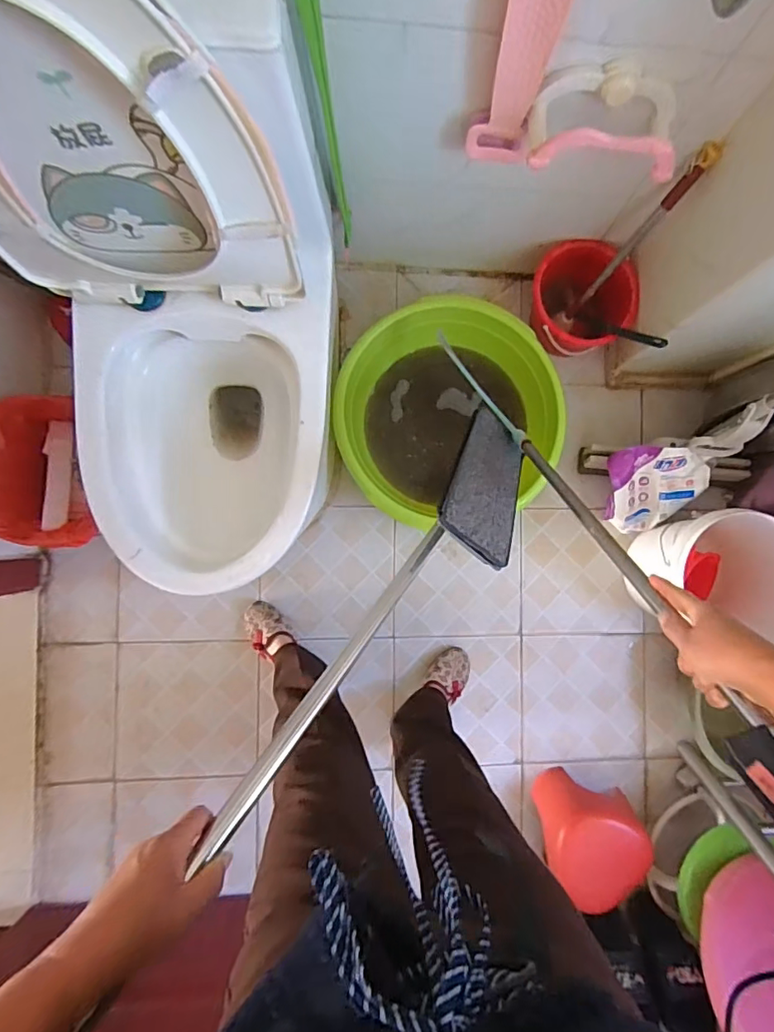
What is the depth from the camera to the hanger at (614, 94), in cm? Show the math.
Edges: (526, 123), (672, 123)
Physical size across the view ≈ 20.4 cm
Size in the image = 672 - 526 = 146 px
Focal length ≈ 530 px
Depth = focal length · physical size / size in the image = 530 · 20.4 / 146 = 74.1 cm
